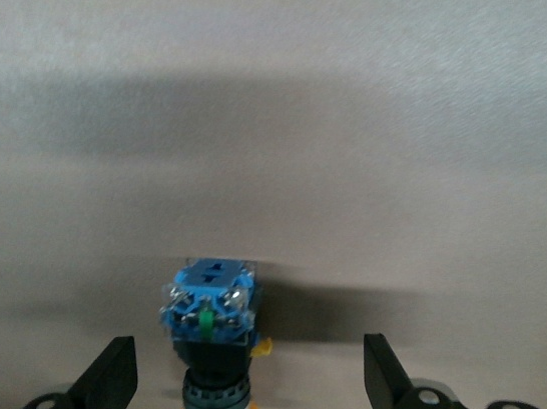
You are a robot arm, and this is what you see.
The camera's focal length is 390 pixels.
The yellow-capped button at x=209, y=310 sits 145 millimetres from the camera.
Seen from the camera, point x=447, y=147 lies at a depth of 146 millimetres.
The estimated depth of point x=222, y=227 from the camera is 165 millimetres.
